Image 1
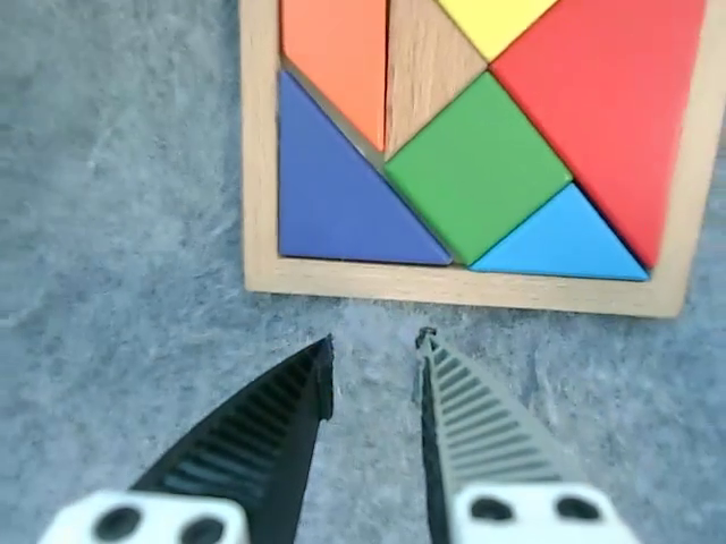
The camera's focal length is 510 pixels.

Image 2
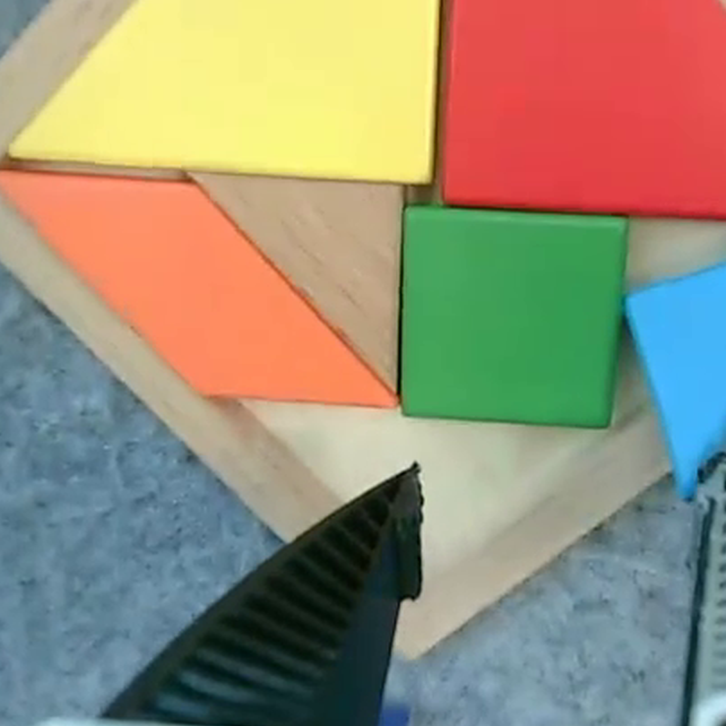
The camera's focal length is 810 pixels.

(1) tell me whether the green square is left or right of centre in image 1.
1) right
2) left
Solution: 1
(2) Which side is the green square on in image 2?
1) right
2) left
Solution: 1
